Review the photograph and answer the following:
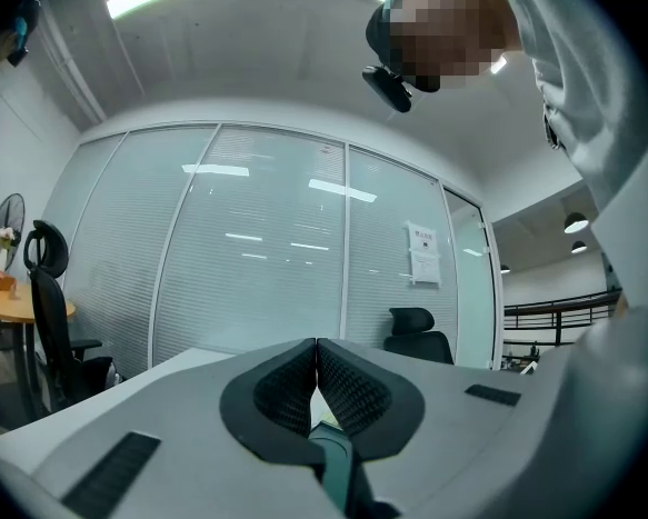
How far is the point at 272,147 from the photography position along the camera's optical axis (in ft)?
3.852

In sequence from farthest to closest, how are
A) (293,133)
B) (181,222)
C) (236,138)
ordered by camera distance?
(293,133)
(236,138)
(181,222)

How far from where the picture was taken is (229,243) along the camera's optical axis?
93.0cm

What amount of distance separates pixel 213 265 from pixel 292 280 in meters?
0.484

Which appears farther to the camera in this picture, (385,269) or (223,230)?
(385,269)

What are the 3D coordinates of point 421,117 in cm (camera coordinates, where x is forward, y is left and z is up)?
(180.5, -143.7, 205.0)

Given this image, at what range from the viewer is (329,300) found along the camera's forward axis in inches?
39.82

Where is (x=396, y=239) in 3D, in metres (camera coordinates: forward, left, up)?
(1.264, -0.569, 0.157)

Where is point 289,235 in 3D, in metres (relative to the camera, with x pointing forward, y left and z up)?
(1.042, 0.218, 0.156)

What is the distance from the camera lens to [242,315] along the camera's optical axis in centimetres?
86.2

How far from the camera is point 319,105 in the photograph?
4.858ft

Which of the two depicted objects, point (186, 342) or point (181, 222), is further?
point (181, 222)

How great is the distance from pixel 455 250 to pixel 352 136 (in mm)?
1538

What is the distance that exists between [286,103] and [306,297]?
1.931 metres

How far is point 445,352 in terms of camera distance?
36.54 inches

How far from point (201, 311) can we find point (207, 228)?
1.678ft

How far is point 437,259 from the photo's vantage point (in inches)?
53.23

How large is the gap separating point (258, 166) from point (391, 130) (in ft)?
5.550

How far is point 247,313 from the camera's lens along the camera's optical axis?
0.871 metres

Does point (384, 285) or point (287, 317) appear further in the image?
point (384, 285)

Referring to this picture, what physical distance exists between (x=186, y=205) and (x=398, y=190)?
5.603 feet

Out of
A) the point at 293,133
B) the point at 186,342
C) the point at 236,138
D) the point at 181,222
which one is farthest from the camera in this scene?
the point at 293,133

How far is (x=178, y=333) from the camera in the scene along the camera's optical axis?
73.0 cm
